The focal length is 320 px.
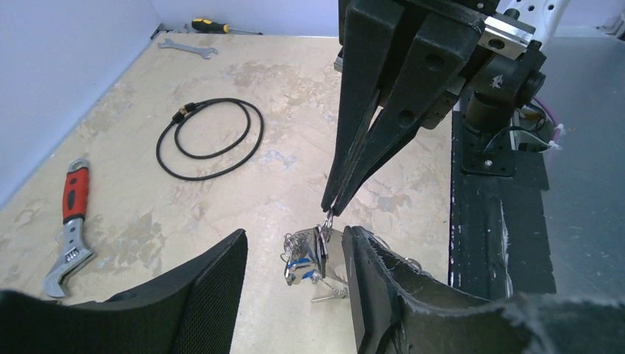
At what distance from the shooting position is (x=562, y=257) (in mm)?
371

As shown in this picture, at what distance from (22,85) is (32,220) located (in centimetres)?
25.1

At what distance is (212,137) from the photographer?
561 mm

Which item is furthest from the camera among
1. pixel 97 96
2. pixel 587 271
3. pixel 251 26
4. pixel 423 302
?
pixel 251 26

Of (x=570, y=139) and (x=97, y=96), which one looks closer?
(x=570, y=139)

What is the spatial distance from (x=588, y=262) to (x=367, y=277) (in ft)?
1.304

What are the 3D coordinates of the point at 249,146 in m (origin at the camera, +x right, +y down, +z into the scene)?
(-0.116, -0.057, 0.539)

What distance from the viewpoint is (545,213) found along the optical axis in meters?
0.405

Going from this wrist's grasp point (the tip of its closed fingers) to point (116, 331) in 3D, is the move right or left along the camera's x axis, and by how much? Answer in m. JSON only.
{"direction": "left", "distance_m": 0.024}

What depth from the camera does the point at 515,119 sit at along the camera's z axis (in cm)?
48.9

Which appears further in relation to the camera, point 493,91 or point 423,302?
point 493,91

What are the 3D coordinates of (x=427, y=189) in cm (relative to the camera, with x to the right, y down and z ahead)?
(15.7, 1.5, 45.3)

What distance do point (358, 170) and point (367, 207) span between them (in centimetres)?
28.3

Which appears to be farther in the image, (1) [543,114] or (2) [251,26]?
(2) [251,26]

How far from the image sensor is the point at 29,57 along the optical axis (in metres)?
0.566

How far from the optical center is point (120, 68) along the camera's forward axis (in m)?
0.738

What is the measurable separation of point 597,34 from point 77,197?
96.6 centimetres

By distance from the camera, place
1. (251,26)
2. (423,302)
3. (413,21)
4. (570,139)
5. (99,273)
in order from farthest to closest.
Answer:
(251,26) > (570,139) > (99,273) > (413,21) > (423,302)

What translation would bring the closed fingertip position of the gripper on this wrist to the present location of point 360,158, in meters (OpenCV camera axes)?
(0.030, -0.036, 0.018)

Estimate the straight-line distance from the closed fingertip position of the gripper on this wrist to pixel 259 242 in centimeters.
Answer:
30.1

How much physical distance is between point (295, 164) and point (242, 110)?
17.4 cm

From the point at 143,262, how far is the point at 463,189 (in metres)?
0.459

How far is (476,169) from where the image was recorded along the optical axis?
45.1 cm

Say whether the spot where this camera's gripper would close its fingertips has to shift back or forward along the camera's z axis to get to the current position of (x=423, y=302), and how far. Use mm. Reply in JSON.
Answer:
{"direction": "back", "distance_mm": 80}

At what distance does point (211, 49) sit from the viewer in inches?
28.68

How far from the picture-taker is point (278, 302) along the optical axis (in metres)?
0.386

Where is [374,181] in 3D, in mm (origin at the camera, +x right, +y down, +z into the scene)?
(84, 2, 470)
